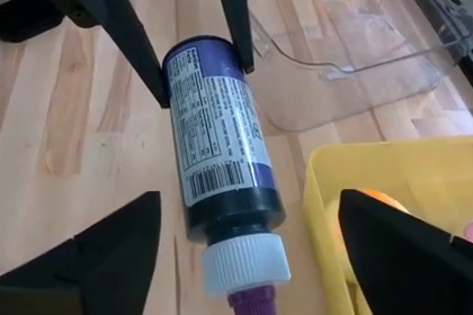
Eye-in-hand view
Would you say the white cap is wider than 1 inch?
Answer:
no
The white cap — how long is it? Round it.
Answer:
1 inch
What's the camera's distance to the purple squeeze bottle? Round it.
Answer:
4 inches
